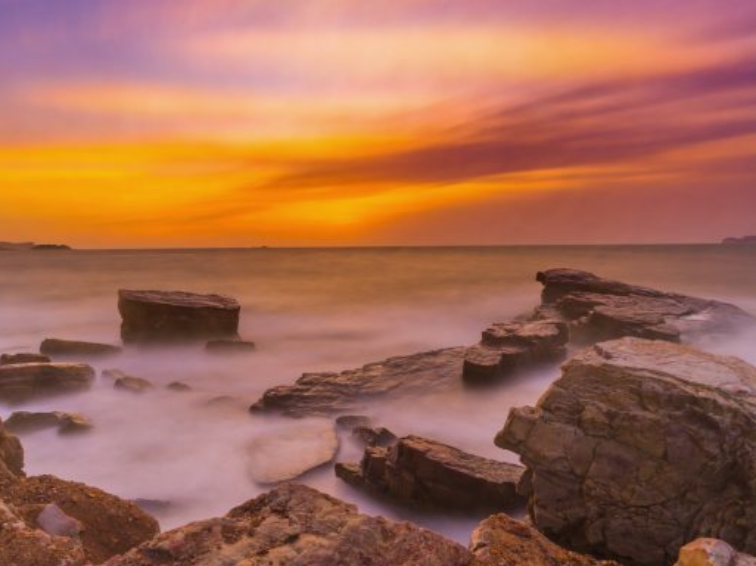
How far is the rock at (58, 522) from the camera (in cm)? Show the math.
Endpoints: (40, 510), (77, 536)
Real size ≈ 33.6 cm
Apparent size = √((77 - 40)² + (536 - 510)²) = 45 px
Focal length ≈ 590 px
Distance from the camera = focal length × real size / apparent size = 590 × 33.6 / 45 = 440.5 cm
